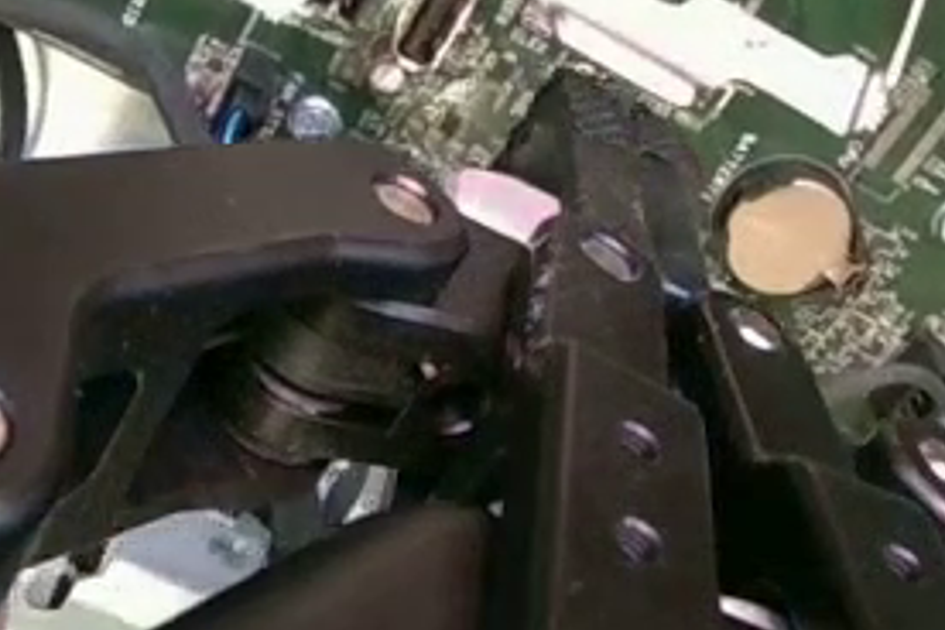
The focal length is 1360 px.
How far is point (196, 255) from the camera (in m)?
0.093
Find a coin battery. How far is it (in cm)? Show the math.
Pixel: (789, 237)
Endpoints: (720, 232), (854, 232)
Span in the image = 854 - 720 = 134 px
Real span ~ 2.1 cm
Distance from the camera = focal length * real span / span in the image = 1360 * 2.1 / 134 = 21.3 cm
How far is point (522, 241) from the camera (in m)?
0.131
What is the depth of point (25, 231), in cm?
8.6
